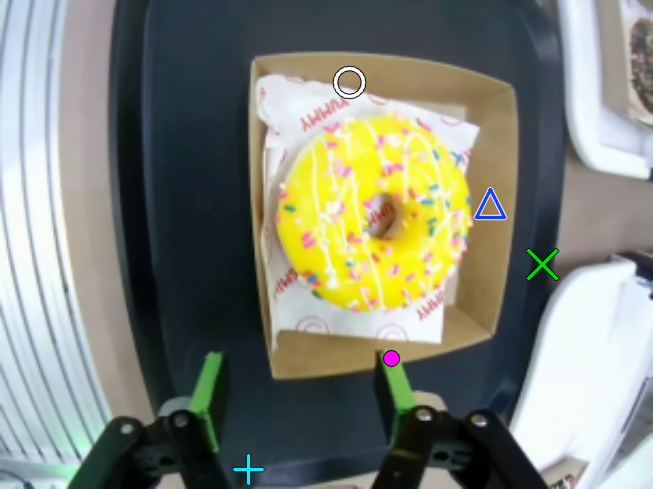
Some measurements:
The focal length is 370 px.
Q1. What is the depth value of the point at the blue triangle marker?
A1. 18.9cm

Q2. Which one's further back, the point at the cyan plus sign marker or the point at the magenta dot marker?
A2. the point at the cyan plus sign marker

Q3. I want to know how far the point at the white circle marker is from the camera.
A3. 15.5cm

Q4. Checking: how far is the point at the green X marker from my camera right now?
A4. 23.1cm

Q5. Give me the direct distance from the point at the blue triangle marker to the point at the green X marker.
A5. 8.3cm

